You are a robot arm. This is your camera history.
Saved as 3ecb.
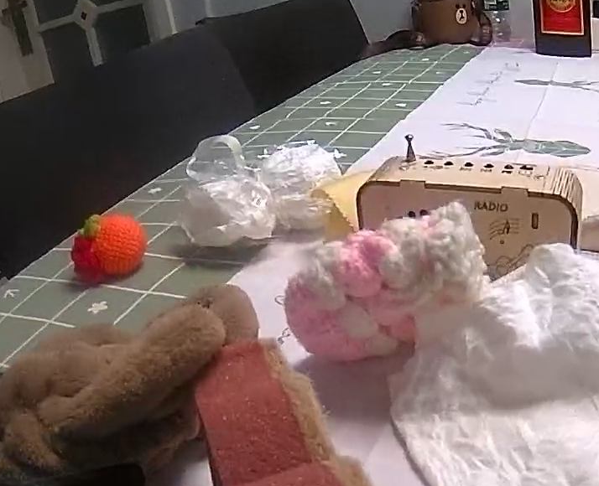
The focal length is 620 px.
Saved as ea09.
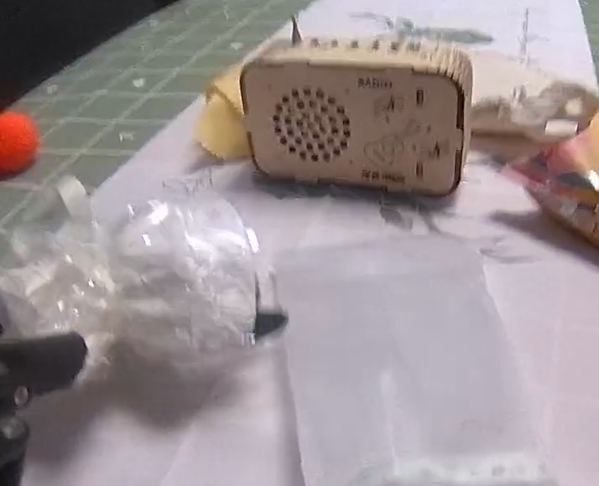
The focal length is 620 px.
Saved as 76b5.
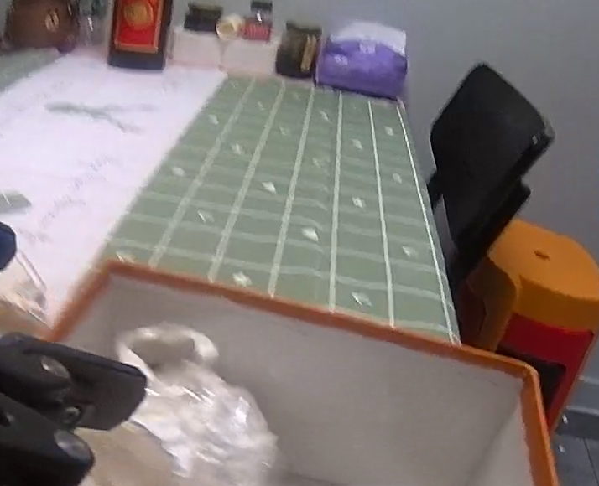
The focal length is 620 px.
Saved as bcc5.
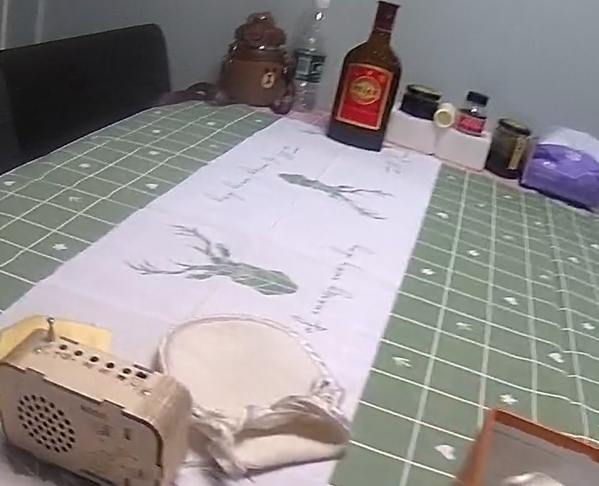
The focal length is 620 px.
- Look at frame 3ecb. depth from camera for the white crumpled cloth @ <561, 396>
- 8.7 inches
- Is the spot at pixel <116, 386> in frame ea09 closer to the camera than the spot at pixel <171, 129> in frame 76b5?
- Yes
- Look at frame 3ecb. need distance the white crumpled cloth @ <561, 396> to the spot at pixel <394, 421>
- 2.8 inches
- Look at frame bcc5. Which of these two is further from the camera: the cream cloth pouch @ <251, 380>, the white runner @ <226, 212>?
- The white runner
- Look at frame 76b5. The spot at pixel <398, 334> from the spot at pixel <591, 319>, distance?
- 32.7 inches
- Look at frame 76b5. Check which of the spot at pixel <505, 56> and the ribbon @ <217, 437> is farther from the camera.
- The spot at pixel <505, 56>
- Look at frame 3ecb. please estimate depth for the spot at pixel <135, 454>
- 7.5 inches
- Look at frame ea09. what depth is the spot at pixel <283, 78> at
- 12.1 inches
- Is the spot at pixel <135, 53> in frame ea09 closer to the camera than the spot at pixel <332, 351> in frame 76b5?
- No
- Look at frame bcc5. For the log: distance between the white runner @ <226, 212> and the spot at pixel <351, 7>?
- 23.4 inches
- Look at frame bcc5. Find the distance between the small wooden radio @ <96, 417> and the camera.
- 12.3 inches
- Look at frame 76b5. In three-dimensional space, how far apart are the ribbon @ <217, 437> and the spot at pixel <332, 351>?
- 2.7 inches
